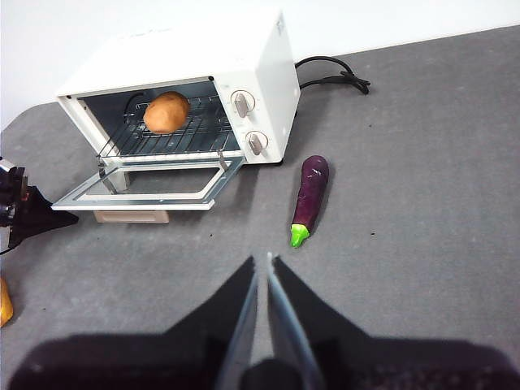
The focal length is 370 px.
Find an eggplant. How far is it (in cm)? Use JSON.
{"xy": [314, 166], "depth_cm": 56.9}
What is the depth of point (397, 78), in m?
0.75
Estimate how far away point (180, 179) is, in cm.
69.6
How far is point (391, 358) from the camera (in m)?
0.05
